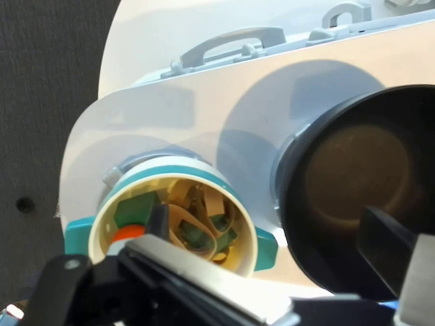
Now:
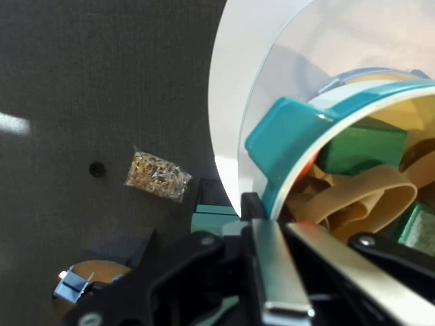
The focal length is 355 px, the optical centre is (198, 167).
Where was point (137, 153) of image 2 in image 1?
hidden
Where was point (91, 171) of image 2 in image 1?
[18, 207]
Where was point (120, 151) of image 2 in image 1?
[46, 183]
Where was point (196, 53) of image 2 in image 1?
hidden
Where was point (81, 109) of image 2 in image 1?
[0, 147]
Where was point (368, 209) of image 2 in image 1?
hidden
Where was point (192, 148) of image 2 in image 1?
hidden
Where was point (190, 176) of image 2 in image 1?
hidden
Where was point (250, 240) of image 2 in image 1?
on the gripper
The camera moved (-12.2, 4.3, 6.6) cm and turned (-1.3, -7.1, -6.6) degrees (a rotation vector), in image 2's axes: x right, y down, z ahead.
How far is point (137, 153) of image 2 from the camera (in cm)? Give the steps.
Same point in image 1: hidden, so can't triangulate
Depth ~ 153.7 cm
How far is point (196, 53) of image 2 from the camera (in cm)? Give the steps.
Same point in image 1: hidden, so can't triangulate
Depth ~ 139.4 cm
